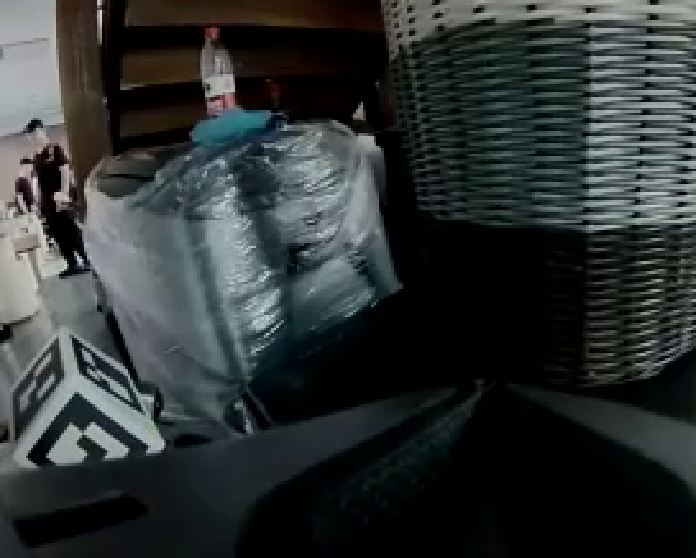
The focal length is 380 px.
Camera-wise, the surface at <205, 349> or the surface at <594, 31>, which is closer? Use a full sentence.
The nearer to the camera, of the surface at <205, 349> and the surface at <594, 31>, is the surface at <594, 31>.
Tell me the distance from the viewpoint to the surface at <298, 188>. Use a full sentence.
Seen from the camera, the surface at <298, 188> lies at a depth of 73.7 cm.
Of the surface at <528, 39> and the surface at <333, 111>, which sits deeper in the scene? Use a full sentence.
As for the surface at <528, 39> and the surface at <333, 111>, the farther away is the surface at <333, 111>.
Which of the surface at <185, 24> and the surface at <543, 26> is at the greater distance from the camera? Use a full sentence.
For the surface at <185, 24> versus the surface at <543, 26>, the deeper object is the surface at <185, 24>.
